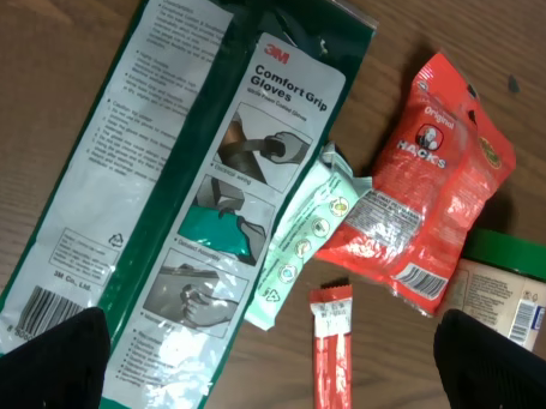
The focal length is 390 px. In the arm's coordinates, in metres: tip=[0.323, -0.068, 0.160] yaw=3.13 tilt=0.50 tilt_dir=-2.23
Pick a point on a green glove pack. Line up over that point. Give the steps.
Green glove pack: at (183, 181)
Spot straight below the gripper: (192, 236)
Error right in the image ~ -0.005 m
Error up in the image ~ 0.032 m
Image right, in the arm's axes = (cos(yaw), sin(yaw)) = (cos(3.13), sin(3.13)) = (-1.000, 0.012)
Image up, in the arm's axes = (-sin(yaw), cos(yaw)) = (-0.012, -1.000)
Move = error right * image right + error up * image up = -0.005 * (-1.000, 0.012) + 0.032 * (-0.012, -1.000) = (0.005, -0.032) m
Target = tip + move = (0.323, -0.068) + (0.005, -0.032) = (0.328, -0.100) m
Distance to move = sqrt(0.005**2 + (-0.032)**2) = 0.032 m
Lined up already (within 0.02 m)? 0.032 >= 0.02, so no
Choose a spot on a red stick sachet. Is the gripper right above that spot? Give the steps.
Red stick sachet: at (330, 349)
Spot straight below the gripper: (192, 236)
Error right in the image ~ 0.104 m
Error up in the image ~ -0.094 m
Image right, in the arm's axes = (cos(yaw), sin(yaw)) = (cos(3.13), sin(3.13)) = (-1.000, 0.012)
Image up, in the arm's axes = (-sin(yaw), cos(yaw)) = (-0.012, -1.000)
Move = error right * image right + error up * image up = 0.104 * (-1.000, 0.012) + (-0.094) * (-0.012, -1.000) = (-0.103, 0.095) m
Target = tip + move = (0.323, -0.068) + (-0.103, 0.095) = (0.220, 0.027) m
Distance to move = sqrt((-0.103)**2 + 0.095**2) = 0.140 m
Lined up (within 0.02 m)? 0.140 >= 0.02, so no
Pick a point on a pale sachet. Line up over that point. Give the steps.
Pale sachet: at (303, 247)
Spot straight below the gripper: (192, 236)
Error right in the image ~ 0.071 m
Error up in the image ~ -0.011 m
Image right, in the arm's axes = (cos(yaw), sin(yaw)) = (cos(3.13), sin(3.13)) = (-1.000, 0.012)
Image up, in the arm's axes = (-sin(yaw), cos(yaw)) = (-0.012, -1.000)
Move = error right * image right + error up * image up = 0.071 * (-1.000, 0.012) + (-0.011) * (-0.012, -1.000) = (-0.071, 0.012) m
Target = tip + move = (0.323, -0.068) + (-0.071, 0.012) = (0.252, -0.056) m
Distance to move = sqrt((-0.071)**2 + 0.012**2) = 0.072 m
Lined up already (within 0.02 m)? 0.072 >= 0.02, so no
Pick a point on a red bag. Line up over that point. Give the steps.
Red bag: at (429, 187)
Spot straight below the gripper: (192, 236)
Error right in the image ~ 0.156 m
Error up in the image ~ 0.029 m
Image right, in the arm's axes = (cos(yaw), sin(yaw)) = (cos(3.13), sin(3.13)) = (-1.000, 0.012)
Image up, in the arm's axes = (-sin(yaw), cos(yaw)) = (-0.012, -1.000)
Move = error right * image right + error up * image up = 0.156 * (-1.000, 0.012) + 0.029 * (-0.012, -1.000) = (-0.156, -0.027) m
Target = tip + move = (0.323, -0.068) + (-0.156, -0.027) = (0.167, -0.095) m
Distance to move = sqrt((-0.156)**2 + (-0.027)**2) = 0.158 m
Lined up already (within 0.02 m)? 0.158 >= 0.02, so no
